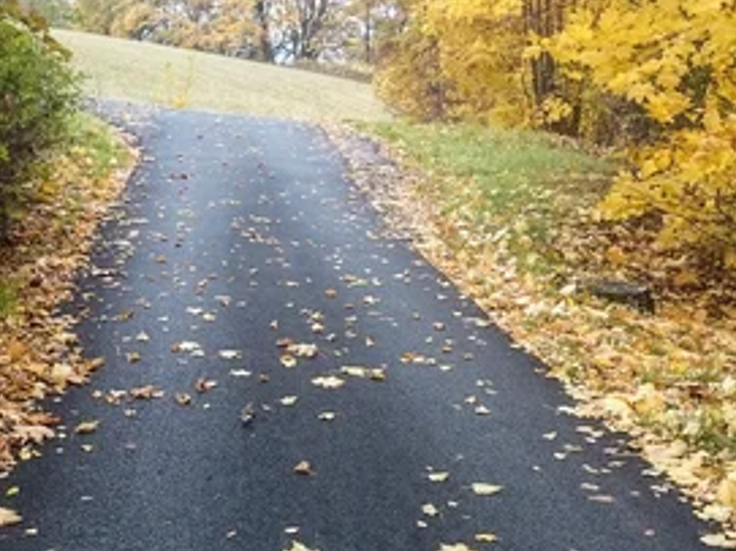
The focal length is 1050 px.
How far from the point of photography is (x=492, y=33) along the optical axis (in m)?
21.0

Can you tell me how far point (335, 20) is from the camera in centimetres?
5985

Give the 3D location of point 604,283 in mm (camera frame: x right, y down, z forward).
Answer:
(2166, 69, 10059)

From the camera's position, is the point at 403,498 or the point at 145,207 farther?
the point at 145,207

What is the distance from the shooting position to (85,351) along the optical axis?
25.4 ft

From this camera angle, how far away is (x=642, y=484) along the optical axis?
5961 millimetres

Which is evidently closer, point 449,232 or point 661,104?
point 661,104

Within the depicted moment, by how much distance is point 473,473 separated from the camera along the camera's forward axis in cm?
597

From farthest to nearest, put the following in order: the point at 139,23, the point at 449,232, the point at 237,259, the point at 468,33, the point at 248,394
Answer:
the point at 139,23
the point at 468,33
the point at 449,232
the point at 237,259
the point at 248,394

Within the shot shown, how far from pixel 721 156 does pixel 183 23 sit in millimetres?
56076

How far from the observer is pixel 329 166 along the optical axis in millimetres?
17763

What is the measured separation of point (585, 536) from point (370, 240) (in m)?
7.23

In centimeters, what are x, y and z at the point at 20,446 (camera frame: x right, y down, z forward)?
(-205, 101, 603)

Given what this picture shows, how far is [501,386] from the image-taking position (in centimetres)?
749

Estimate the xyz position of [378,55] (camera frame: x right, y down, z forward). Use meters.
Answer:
(0.29, -6.43, 30.66)

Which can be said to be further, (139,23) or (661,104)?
(139,23)

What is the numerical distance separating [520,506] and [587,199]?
870 cm

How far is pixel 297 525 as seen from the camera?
522 centimetres

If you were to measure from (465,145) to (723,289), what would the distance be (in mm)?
7583

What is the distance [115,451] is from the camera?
602 centimetres

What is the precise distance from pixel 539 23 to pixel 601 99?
2.20 m

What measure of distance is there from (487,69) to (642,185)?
43.8 feet

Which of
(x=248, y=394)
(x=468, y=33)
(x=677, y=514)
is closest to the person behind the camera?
(x=677, y=514)
